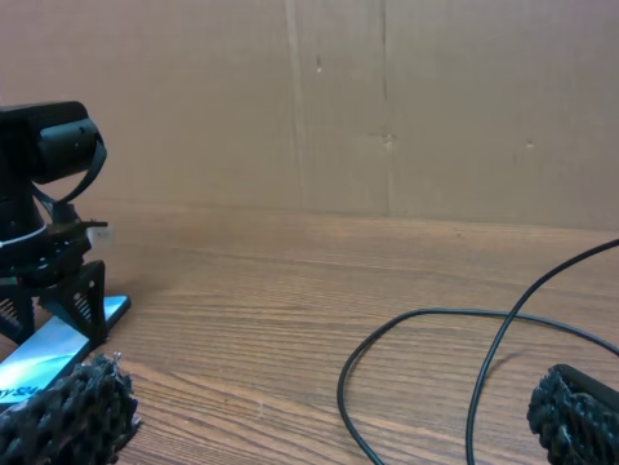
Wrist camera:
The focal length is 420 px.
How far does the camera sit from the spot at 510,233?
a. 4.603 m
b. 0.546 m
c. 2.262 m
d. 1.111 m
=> b. 0.546 m
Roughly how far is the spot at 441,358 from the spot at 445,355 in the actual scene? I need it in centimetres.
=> 0.5 cm
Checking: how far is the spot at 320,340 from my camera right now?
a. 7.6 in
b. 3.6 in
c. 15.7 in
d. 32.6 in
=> c. 15.7 in
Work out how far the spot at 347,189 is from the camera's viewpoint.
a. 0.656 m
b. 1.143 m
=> a. 0.656 m
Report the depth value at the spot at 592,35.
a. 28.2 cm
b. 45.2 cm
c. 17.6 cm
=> b. 45.2 cm
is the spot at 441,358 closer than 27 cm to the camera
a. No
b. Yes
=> a. No
